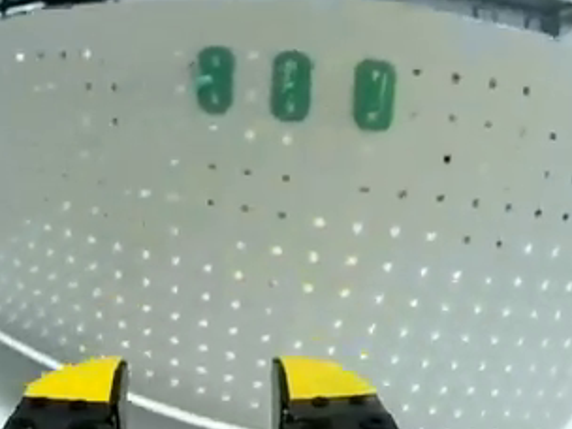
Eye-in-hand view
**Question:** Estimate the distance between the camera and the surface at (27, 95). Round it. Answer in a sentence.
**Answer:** The estimated depth of the surface at (27, 95) from the camera is 27cm.

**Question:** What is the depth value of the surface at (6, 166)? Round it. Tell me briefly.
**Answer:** The scene depth at the surface at (6, 166) is 30cm.

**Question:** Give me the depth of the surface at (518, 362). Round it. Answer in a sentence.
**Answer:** From the viewpoint of this photo, the surface at (518, 362) is 27cm away.

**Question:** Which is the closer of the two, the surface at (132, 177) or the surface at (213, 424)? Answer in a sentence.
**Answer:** Of the surface at (132, 177) and the surface at (213, 424), nearest the camera position is the surface at (132, 177).

